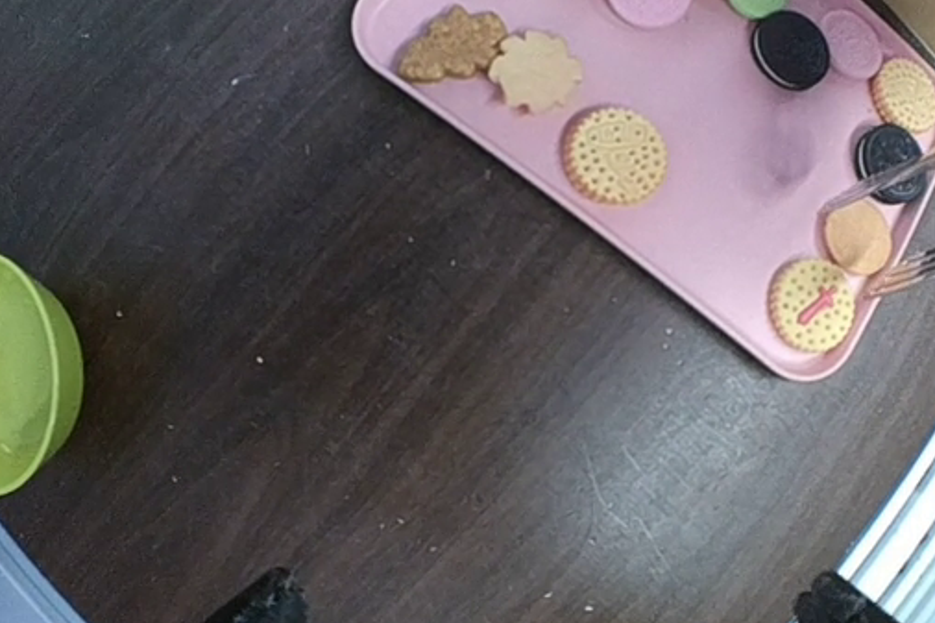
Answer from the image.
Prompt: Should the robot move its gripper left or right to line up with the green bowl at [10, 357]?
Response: left

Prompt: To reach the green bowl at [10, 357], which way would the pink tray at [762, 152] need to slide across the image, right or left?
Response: left

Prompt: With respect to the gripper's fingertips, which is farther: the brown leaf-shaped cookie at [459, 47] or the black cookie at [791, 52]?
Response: the black cookie

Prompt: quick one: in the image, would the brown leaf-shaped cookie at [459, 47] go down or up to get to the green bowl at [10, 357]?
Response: down

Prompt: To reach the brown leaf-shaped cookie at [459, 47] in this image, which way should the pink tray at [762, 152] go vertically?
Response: up

